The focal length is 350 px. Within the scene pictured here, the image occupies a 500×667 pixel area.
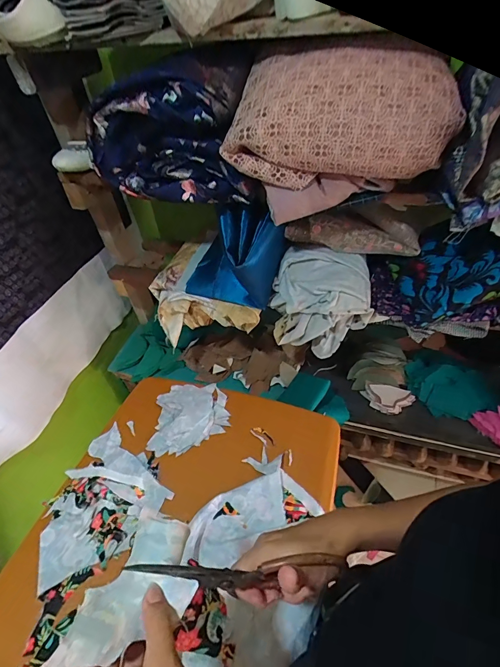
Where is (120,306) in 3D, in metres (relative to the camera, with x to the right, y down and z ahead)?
(-0.408, -0.084, 1.111)

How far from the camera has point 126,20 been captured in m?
0.536

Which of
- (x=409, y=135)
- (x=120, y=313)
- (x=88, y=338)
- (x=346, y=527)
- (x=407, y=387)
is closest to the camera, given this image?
(x=346, y=527)

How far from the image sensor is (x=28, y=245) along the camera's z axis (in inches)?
30.88

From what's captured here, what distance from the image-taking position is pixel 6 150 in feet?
2.360

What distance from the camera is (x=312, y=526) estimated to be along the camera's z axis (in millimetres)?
346

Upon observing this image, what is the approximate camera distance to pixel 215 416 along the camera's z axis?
742 mm

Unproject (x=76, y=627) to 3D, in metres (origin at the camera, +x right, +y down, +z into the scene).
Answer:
(-0.116, 0.196, 0.236)

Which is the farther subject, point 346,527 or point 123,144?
point 123,144

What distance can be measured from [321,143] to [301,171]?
55 millimetres

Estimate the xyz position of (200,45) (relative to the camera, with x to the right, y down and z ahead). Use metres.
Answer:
(-0.075, -0.433, 0.530)

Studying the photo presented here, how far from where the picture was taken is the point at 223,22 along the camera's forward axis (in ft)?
1.627

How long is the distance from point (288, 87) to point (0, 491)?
102.8 cm

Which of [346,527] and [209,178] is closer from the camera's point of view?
[346,527]

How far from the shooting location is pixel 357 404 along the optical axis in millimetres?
836

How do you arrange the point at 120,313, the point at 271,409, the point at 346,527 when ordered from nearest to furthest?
the point at 346,527
the point at 271,409
the point at 120,313

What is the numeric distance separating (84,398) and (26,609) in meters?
0.578

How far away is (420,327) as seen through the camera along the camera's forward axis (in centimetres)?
64.6

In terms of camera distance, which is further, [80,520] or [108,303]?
[108,303]

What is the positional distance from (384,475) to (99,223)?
1217 millimetres

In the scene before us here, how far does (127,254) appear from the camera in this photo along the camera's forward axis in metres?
0.982

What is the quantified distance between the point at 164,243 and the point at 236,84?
573 mm

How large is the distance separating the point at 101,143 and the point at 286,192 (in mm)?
325
